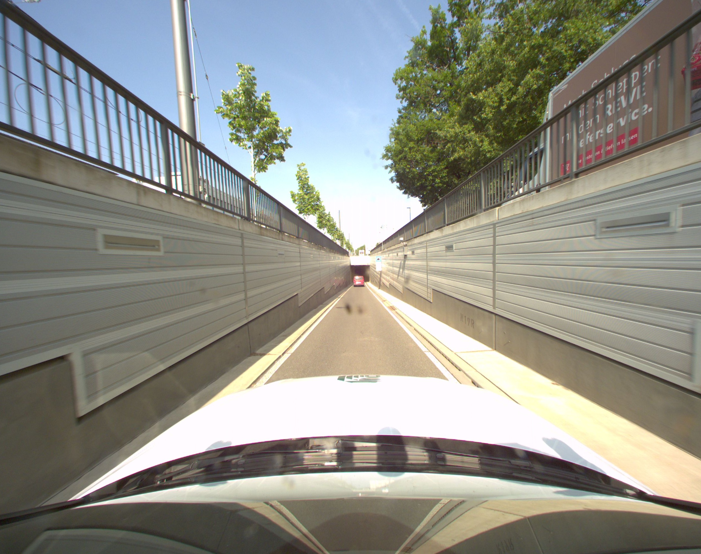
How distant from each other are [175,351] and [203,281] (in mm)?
1039

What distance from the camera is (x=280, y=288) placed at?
24.4 ft

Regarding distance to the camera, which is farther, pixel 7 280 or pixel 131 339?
pixel 131 339

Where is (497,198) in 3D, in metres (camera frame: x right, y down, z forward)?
(2.85, -1.53, 5.26)

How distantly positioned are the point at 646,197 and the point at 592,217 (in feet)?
1.83

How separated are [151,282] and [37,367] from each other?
3.70 ft

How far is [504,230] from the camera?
469 centimetres

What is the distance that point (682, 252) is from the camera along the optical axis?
2.12m

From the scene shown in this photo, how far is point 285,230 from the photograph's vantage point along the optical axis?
9019 mm

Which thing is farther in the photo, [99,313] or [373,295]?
[373,295]

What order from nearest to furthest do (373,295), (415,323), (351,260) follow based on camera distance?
(415,323) → (373,295) → (351,260)

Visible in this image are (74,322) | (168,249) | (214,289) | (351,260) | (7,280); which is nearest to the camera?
(7,280)

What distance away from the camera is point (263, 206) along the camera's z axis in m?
7.00

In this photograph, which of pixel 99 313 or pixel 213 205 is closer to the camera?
pixel 99 313

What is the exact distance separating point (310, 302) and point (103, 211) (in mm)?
9890

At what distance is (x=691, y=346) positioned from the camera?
2099 mm

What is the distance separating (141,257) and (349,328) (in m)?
6.05

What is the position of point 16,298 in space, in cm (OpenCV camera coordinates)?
(-221, 15, 171)

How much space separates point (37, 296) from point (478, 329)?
6.46 meters

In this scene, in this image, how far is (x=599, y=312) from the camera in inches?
114

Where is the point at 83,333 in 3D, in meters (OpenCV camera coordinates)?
(-2.18, 0.46, 2.10)

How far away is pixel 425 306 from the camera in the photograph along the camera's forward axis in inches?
418

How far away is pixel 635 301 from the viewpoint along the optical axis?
2500 mm
